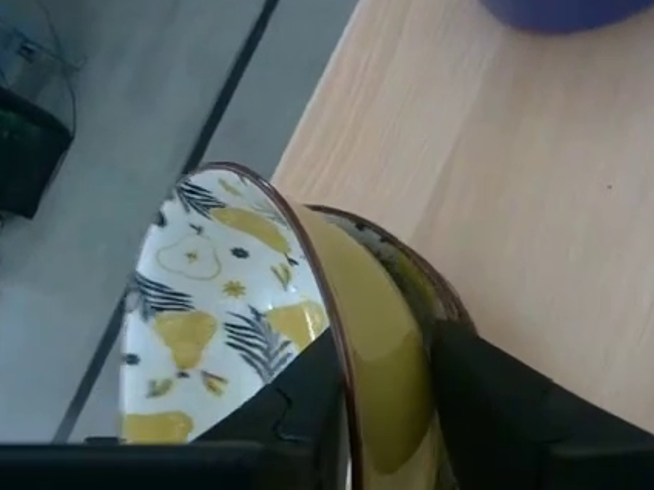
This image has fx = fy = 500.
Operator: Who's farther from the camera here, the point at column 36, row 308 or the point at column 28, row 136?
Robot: Between the point at column 28, row 136 and the point at column 36, row 308, the one that lies farther from the camera is the point at column 28, row 136.
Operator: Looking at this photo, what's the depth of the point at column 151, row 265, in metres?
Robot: The depth of the point at column 151, row 265 is 0.16 metres.
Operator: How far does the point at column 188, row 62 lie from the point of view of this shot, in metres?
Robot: Looking through the camera, the point at column 188, row 62 is about 2.19 metres away.
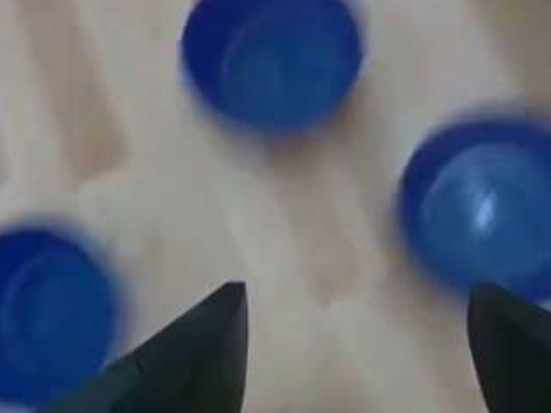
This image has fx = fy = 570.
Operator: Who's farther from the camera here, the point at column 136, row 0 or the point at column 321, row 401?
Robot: Between the point at column 321, row 401 and the point at column 136, row 0, the one that lies farther from the camera is the point at column 136, row 0.
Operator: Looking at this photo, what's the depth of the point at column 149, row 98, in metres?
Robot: The depth of the point at column 149, row 98 is 0.41 metres.
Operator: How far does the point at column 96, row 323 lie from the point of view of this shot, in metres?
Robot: Looking through the camera, the point at column 96, row 323 is about 0.39 metres away.
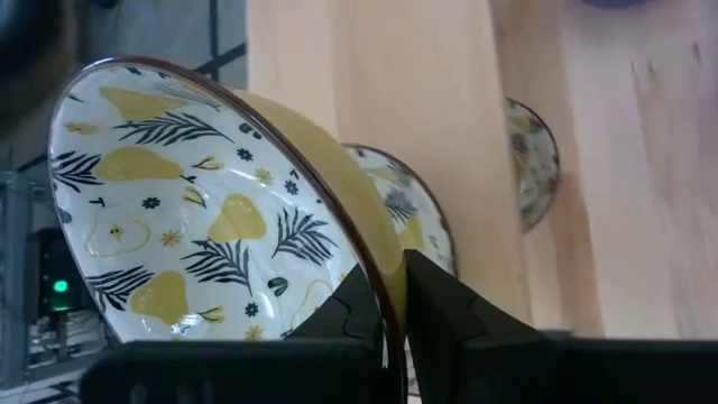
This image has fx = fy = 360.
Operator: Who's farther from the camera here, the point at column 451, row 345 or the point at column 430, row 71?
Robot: Between the point at column 430, row 71 and the point at column 451, row 345, the one that lies farther from the camera is the point at column 430, row 71.
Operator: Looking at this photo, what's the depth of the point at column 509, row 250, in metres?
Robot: The depth of the point at column 509, row 250 is 0.18 metres.
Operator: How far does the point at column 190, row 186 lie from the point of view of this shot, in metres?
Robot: Looking through the camera, the point at column 190, row 186 is about 0.15 metres away.
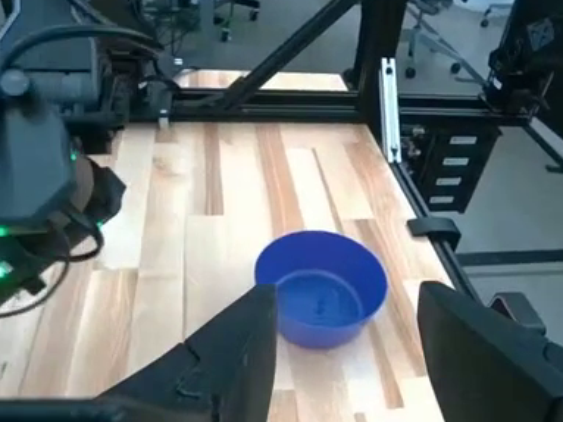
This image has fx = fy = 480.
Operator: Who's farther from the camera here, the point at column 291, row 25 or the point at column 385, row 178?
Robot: Between the point at column 385, row 178 and the point at column 291, row 25, the one that lies farther from the camera is the point at column 291, row 25.
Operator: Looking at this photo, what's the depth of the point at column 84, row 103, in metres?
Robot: The depth of the point at column 84, row 103 is 0.30 metres.
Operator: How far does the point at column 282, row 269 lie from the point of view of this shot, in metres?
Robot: Looking through the camera, the point at column 282, row 269 is about 0.48 metres away.
